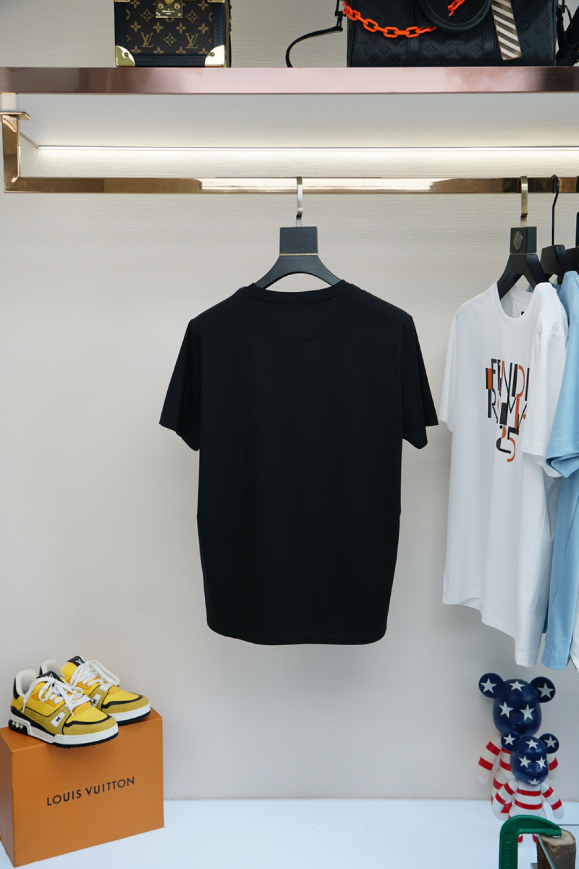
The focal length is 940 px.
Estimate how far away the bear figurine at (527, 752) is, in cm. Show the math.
Edges: (495, 673), (505, 820)
Actual size across the line of sight ≈ 34.8 cm
Size in the image = sqrt((505 - 495)^2 + (820 - 673)^2) = 147 px
Distance = focal length * actual size / size in the image = 940 * 34.8 / 147 = 222.5 cm
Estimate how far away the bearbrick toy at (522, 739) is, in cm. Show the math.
Edges: (496, 673), (501, 820)
Actual size across the line of sight ≈ 34.6 cm
Size in the image = sqrt((501 - 496)^2 + (820 - 673)^2) = 147 px
Distance = focal length * actual size / size in the image = 940 * 34.6 / 147 = 221.3 cm
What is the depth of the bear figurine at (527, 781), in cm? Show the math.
Edges: (529, 734), (529, 815)
Actual size across the line of sight ≈ 18.1 cm
Size in the image = 815 - 734 = 81 px
Distance = focal length * actual size / size in the image = 940 * 18.1 / 81 = 210.0 cm
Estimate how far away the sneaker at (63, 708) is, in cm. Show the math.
Edges: (13, 694), (118, 731)
Actual size across the line of sight ≈ 24.9 cm
Size in the image = sqrt((118 - 13)^2 + (731 - 694)^2) = 111 px
Distance = focal length * actual size / size in the image = 940 * 24.9 / 111 = 210.9 cm
